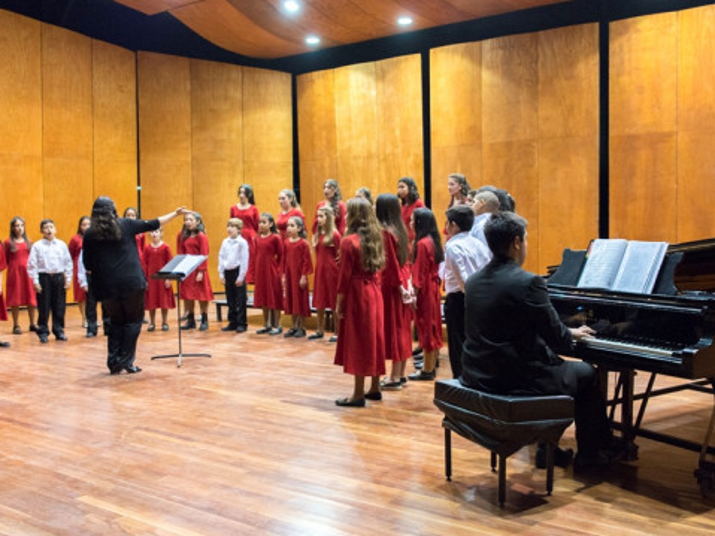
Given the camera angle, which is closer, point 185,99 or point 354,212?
point 354,212

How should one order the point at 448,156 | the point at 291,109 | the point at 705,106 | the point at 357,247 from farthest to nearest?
the point at 291,109, the point at 448,156, the point at 705,106, the point at 357,247

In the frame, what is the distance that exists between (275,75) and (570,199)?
5.51m

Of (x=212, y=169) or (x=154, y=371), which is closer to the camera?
(x=154, y=371)

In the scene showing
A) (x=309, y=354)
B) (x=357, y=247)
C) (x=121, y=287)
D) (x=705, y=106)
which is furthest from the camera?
(x=705, y=106)

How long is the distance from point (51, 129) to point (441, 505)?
9.22m

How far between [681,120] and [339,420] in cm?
648

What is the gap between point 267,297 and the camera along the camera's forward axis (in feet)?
27.4

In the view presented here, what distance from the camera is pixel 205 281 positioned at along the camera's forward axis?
857cm

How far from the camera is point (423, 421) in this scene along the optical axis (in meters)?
4.54

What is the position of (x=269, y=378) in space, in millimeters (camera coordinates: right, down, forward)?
(-681, 854, 5876)

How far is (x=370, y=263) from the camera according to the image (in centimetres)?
469

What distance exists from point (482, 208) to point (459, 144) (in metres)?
5.97

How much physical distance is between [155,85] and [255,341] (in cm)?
570

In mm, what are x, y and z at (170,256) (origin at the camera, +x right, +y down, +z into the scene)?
(-2144, -137, 8719)

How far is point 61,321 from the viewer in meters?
8.10

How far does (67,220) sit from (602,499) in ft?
30.5

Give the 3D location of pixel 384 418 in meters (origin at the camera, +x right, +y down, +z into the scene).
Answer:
(0.16, 0.91, 4.62)

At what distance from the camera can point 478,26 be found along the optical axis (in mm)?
10628

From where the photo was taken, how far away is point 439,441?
4.13m

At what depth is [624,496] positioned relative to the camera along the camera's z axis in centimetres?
328

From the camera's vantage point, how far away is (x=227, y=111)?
12322mm

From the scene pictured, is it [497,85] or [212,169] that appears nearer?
[497,85]
